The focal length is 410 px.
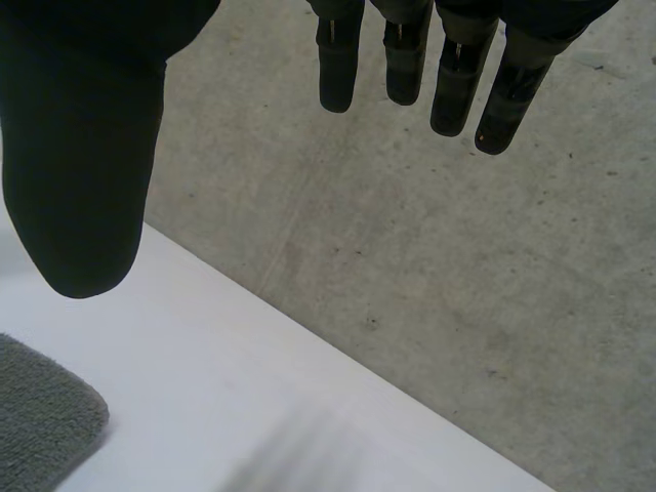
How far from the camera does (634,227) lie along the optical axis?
0.551 metres

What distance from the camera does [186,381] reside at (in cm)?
45.6

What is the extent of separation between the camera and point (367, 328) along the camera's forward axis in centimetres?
69.0

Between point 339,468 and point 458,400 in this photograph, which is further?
point 458,400

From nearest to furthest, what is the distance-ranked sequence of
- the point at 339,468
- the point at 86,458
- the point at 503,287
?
the point at 86,458, the point at 339,468, the point at 503,287

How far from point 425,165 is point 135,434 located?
52.3 centimetres

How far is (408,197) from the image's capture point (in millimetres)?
651

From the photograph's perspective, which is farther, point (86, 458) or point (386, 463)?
point (386, 463)

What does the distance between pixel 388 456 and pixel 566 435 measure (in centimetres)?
29.9

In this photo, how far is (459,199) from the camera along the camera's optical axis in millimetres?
625

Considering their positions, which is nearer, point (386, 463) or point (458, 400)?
point (386, 463)

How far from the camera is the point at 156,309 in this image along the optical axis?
0.567 m

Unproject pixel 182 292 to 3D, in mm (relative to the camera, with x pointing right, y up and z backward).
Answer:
(-226, -80, -645)

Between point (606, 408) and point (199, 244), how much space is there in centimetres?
72.7

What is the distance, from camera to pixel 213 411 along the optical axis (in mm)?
433

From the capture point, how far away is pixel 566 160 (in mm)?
573

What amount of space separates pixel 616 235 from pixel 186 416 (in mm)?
600

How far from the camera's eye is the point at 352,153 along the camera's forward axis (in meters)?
0.677

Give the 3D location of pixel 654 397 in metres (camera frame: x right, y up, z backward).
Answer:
(0.461, -0.216, -0.559)

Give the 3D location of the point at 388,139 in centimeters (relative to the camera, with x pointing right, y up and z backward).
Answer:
(10.5, 16.6, -65.5)

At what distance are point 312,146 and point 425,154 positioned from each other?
0.636 ft

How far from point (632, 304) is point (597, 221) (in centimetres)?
12.5

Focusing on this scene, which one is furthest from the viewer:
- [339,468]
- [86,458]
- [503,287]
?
[503,287]
